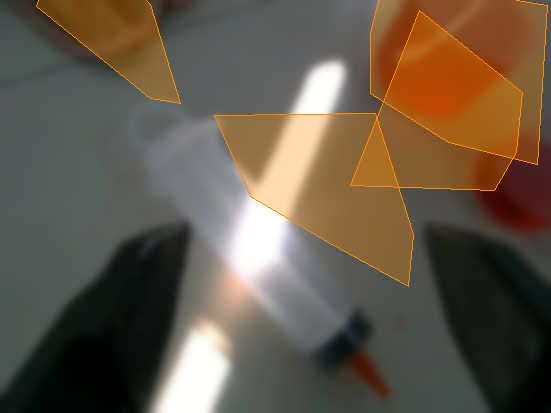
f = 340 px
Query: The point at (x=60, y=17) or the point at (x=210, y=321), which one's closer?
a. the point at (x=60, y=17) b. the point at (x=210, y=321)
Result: b. the point at (x=210, y=321)
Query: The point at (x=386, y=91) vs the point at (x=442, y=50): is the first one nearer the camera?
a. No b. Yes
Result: a. No
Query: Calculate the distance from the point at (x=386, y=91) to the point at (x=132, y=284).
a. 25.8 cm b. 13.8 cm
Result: a. 25.8 cm
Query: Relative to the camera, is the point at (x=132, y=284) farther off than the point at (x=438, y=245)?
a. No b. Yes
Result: a. No
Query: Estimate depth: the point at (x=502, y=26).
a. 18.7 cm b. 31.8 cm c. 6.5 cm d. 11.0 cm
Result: a. 18.7 cm
